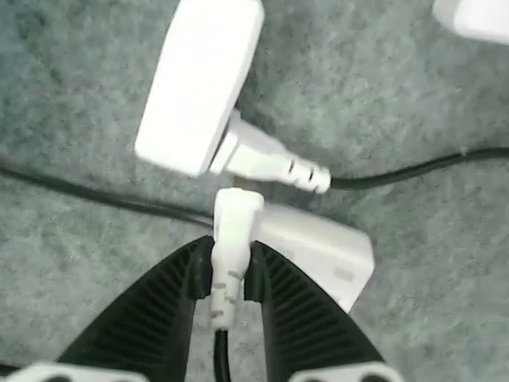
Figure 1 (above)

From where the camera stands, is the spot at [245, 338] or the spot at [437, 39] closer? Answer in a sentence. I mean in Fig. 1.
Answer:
The spot at [437, 39] is in front.
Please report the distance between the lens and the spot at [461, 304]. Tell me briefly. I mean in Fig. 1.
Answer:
Close to 17 cm.
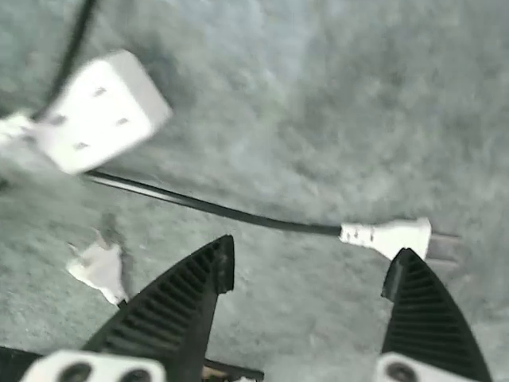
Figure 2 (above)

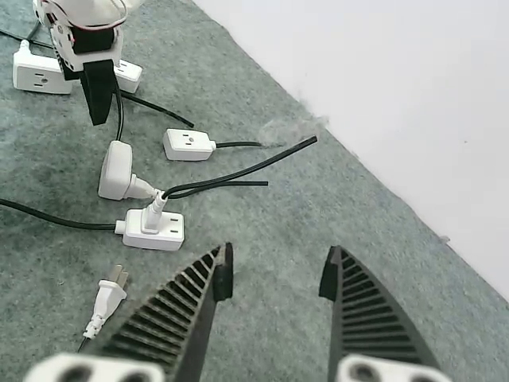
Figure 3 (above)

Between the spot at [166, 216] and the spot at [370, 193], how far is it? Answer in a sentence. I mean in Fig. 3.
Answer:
My estimate is 33 cm.
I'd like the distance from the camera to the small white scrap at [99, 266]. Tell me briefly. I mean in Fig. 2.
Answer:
Around 18 cm.
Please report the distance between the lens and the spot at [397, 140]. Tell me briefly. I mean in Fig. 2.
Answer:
15 cm, roughly.
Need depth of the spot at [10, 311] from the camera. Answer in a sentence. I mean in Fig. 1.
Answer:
The depth is 20 cm.
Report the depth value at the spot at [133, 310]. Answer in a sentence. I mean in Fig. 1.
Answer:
The camera is 9 cm from the spot at [133, 310].
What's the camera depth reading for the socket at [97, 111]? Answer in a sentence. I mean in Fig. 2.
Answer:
It's roughly 13 cm from the lens.
